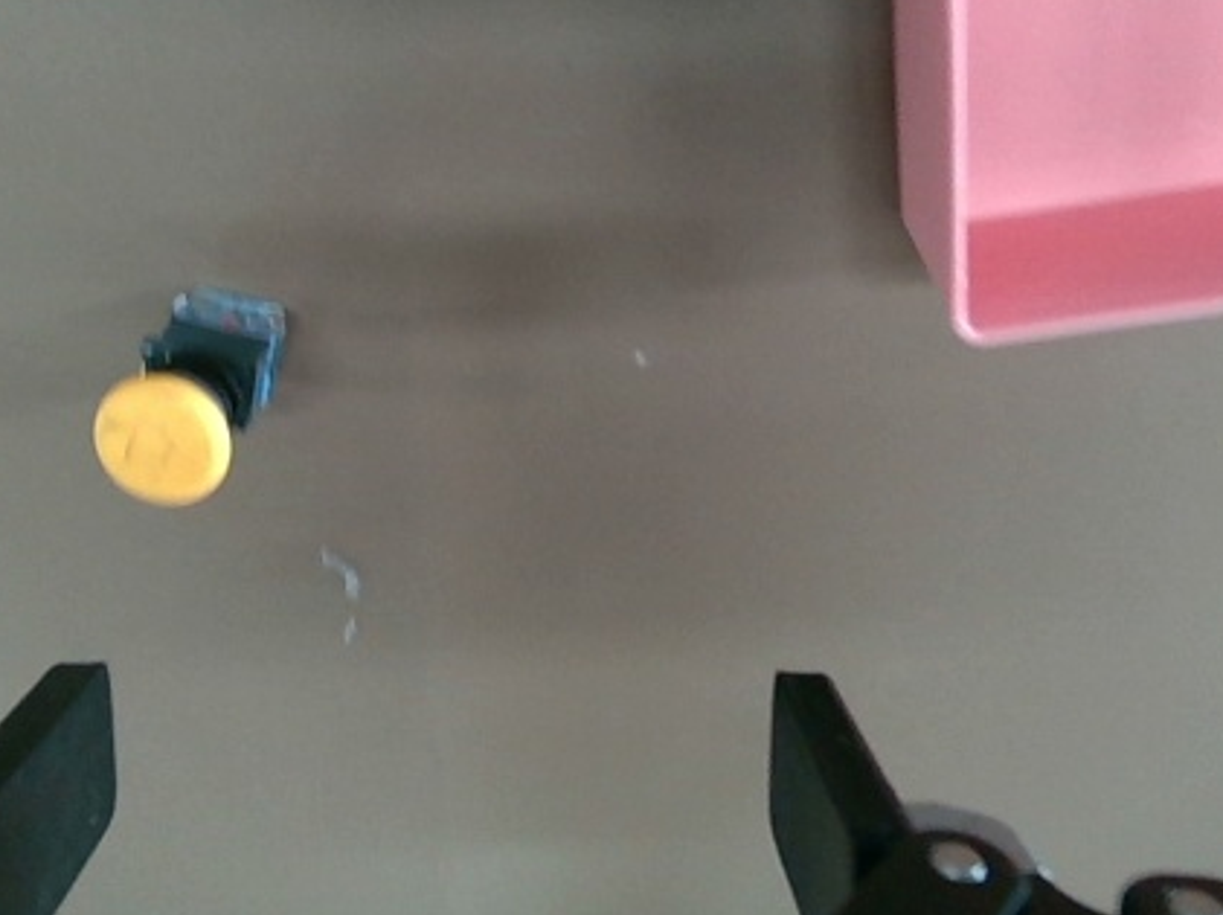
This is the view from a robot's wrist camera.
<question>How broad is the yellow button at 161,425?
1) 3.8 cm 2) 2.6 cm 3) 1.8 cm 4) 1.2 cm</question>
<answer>1</answer>
